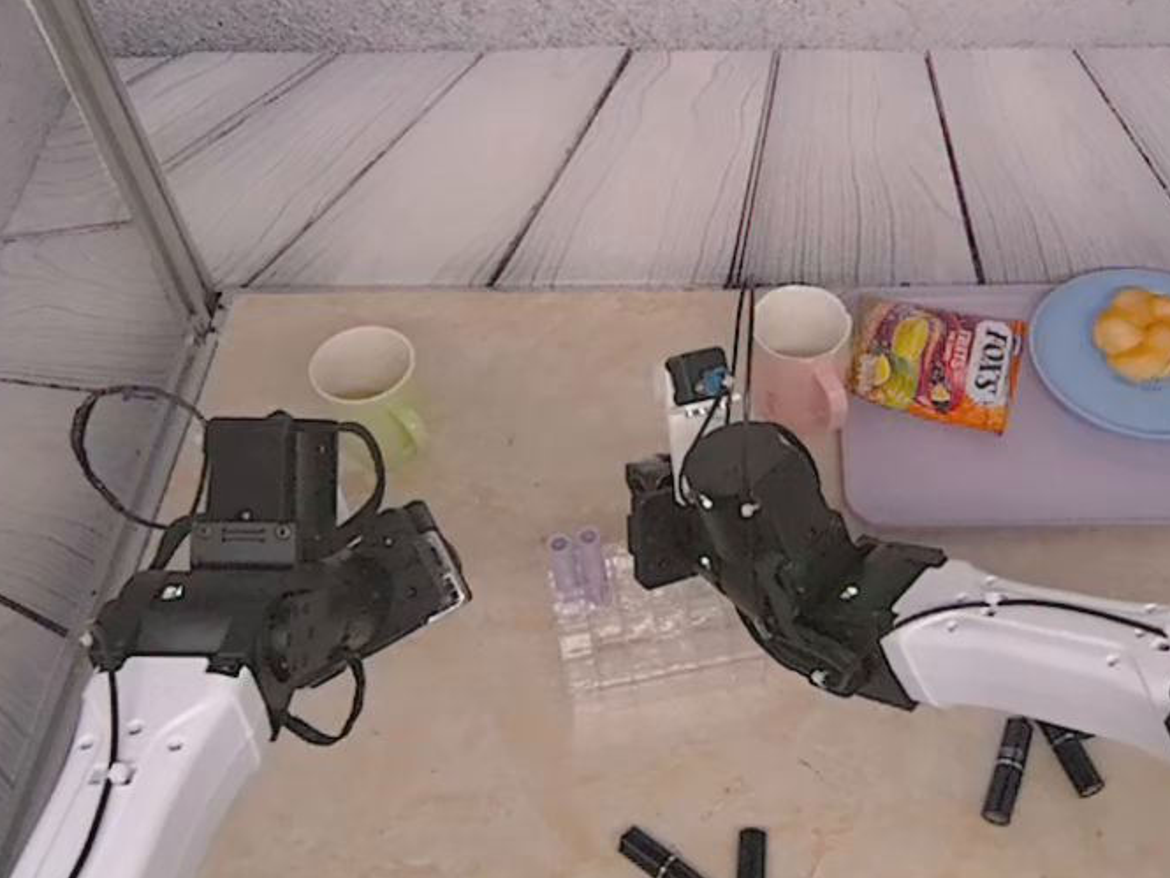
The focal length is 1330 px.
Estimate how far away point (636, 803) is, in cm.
92.2
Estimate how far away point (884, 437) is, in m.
1.118
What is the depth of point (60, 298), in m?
1.053
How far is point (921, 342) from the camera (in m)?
1.148
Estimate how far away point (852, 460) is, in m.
1.104
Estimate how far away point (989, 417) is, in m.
1.112
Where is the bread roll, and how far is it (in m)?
(1146, 336), 1.151 m
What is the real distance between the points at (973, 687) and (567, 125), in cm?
66.2
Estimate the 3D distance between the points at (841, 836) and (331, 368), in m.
0.534
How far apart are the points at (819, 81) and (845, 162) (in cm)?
8.7
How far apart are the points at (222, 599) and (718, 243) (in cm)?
73.2
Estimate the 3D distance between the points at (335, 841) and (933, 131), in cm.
72.4
